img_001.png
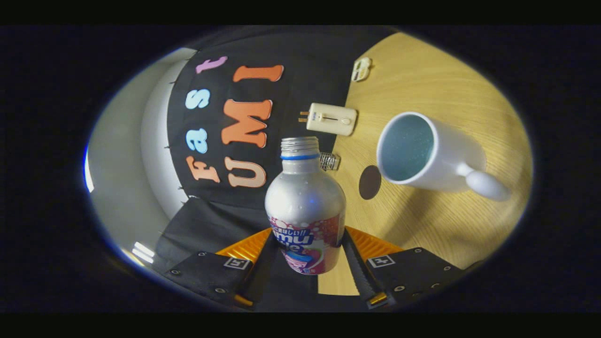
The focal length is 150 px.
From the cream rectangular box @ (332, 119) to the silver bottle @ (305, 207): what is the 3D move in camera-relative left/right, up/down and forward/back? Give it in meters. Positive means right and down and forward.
[-0.091, +0.234, -0.370]
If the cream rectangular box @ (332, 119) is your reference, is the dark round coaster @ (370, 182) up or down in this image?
down
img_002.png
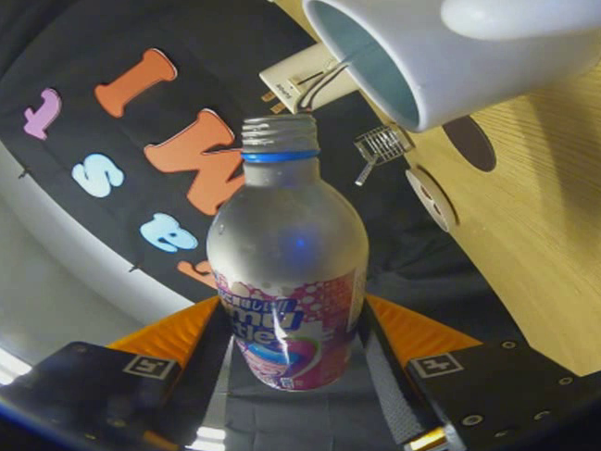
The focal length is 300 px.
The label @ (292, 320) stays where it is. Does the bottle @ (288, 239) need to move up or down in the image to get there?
down
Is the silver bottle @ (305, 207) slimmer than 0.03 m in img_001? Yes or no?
No
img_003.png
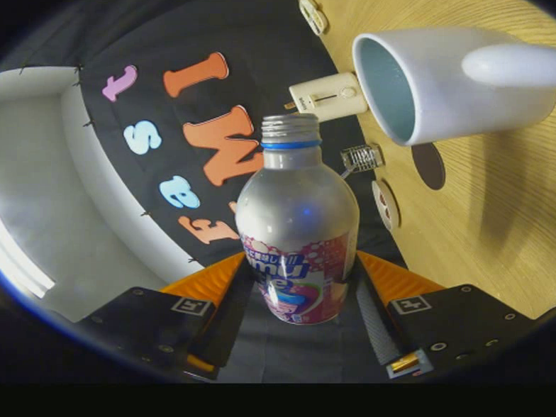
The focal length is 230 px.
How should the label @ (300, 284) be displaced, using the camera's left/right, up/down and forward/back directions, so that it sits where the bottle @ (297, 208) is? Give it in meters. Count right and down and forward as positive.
[-0.002, -0.049, -0.008]
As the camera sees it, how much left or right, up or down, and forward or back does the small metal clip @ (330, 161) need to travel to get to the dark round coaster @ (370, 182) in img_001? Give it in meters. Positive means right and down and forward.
[+0.051, +0.086, -0.289]
